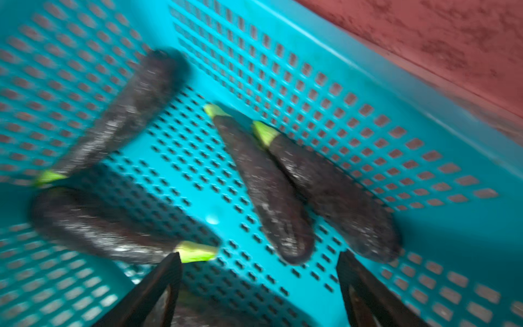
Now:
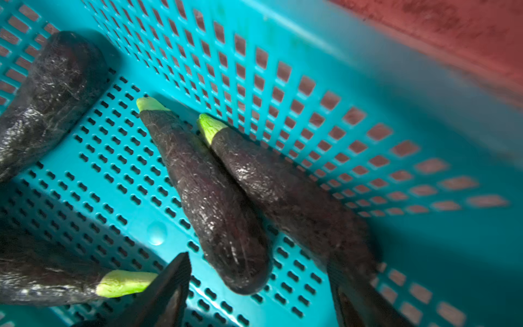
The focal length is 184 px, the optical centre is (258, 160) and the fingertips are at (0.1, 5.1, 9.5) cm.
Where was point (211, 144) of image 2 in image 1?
[269, 146]
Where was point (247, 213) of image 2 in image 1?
[298, 200]
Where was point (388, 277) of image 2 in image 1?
[407, 258]
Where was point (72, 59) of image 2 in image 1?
[162, 71]
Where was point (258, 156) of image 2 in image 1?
[308, 157]
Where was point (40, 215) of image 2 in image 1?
[118, 193]
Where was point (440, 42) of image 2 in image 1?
[450, 77]
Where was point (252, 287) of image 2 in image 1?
[302, 257]
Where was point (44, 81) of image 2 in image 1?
[143, 87]
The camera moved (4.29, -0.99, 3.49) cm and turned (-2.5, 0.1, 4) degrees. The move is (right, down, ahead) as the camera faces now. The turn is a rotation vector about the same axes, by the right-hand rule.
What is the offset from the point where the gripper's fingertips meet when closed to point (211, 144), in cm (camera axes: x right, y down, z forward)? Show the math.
Same point in image 1: (269, 146)
Lens distortion: small
Without the rotation = (269, 146) rotated by (2.5, -0.1, -4) degrees = (267, 137)
Shift in x = 267 - 211 = 56 px
Pixels from centre = 267 - 258 = 9 px
Depth = (focal length * move right - pixels from centre * move ahead) / shift = (184 * 4.29 - 9 * 3.49) / 56 = (789.36 - 31.41) / 56 = 757.95 / 56 = 13.5 cm
Right of the camera = (x - centre x) * depth / focal length = (211 - 258) * 13.5 / 184 = -3.4 cm
Down from the camera = (y - centre y) * depth / focal length = (144 - 160) * 13.5 / 184 = -1.2 cm
From the fingertips = (right, down, depth) - fingertips = (-3.4, -1.2, 13.5) - (0.1, 5.1, 9.5) = (-3.5, -6.3, 4.0) cm
Is that point where the fingertips would close? no
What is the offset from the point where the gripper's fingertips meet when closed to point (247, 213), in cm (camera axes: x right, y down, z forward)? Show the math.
Same point in image 1: (298, 200)
Lens distortion: small
Without the rotation = (298, 200) rotated by (2.5, -0.1, -4) degrees = (300, 189)
Shift in x = 300 - 247 = 53 px
Pixels from centre = 300 - 258 = 42 px
Depth = (focal length * move right - pixels from centre * move ahead) / shift = (184 * 4.29 - 42 * 3.49) / 53 = (789.36 - 146.58) / 53 = 642.78 / 53 = 12.1 cm
Right of the camera ~ -0.7 cm
Down from the camera ~ 3.3 cm
From the fingertips = (right, down, depth) - fingertips = (-0.7, 3.3, 12.1) - (0.1, 5.1, 9.5) = (-0.8, -1.8, 2.6) cm
Is that point where the fingertips would close? no
